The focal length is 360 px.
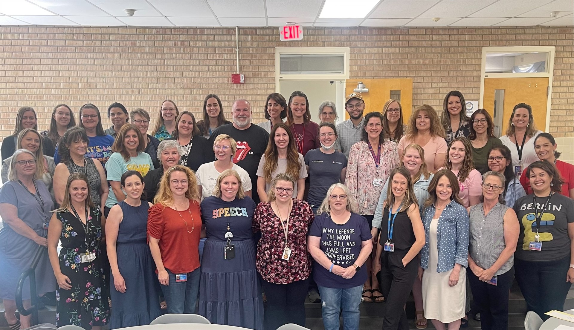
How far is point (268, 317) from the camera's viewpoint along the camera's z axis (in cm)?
295

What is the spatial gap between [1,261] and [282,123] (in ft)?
8.52

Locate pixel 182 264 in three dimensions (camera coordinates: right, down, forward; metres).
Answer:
(-0.79, 0.75, 2.73)

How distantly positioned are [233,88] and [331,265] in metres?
4.47

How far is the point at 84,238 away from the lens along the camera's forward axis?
274cm

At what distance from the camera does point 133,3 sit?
480cm

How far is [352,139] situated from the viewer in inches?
148

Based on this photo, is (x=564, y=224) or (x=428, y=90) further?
(x=428, y=90)

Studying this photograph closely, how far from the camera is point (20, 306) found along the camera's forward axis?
2.71m

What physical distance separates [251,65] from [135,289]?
4577 millimetres

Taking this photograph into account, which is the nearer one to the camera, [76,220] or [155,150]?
[76,220]

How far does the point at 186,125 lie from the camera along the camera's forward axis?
3.55 metres

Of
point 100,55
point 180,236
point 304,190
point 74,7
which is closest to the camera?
point 180,236

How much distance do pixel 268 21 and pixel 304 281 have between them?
4.47m

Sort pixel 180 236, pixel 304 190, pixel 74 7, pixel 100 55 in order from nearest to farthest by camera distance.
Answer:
pixel 180 236, pixel 304 190, pixel 74 7, pixel 100 55

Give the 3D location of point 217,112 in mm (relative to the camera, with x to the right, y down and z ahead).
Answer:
(-797, -602, 4160)

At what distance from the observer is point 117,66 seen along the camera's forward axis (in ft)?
20.7

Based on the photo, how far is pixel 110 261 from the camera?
8.85 ft

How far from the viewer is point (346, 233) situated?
2.76m

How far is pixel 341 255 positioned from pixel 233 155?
4.21 ft

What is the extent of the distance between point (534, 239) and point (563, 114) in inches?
200

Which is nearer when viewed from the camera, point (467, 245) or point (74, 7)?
point (467, 245)

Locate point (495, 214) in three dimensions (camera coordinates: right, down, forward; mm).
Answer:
(1644, 394, 2854)
